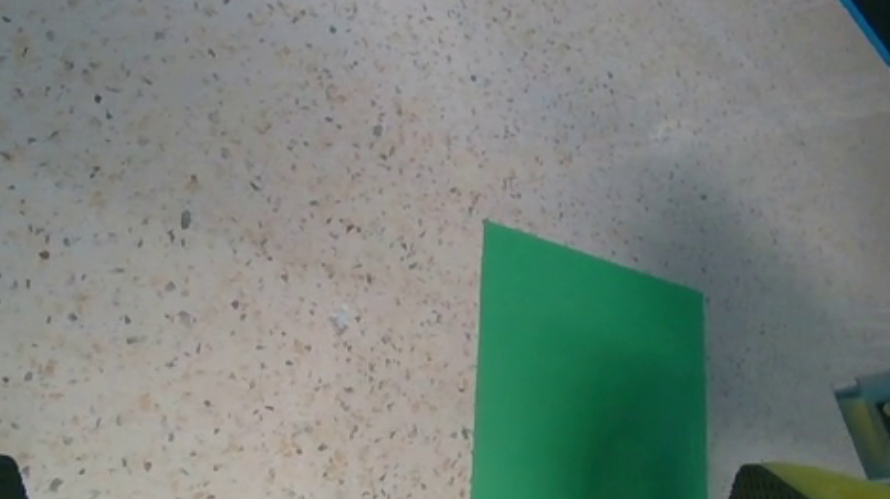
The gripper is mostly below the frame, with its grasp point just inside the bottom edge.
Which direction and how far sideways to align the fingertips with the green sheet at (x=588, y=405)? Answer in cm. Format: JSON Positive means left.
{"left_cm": -9.6}
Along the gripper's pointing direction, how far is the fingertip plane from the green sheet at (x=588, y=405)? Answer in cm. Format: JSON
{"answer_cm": 19.3}
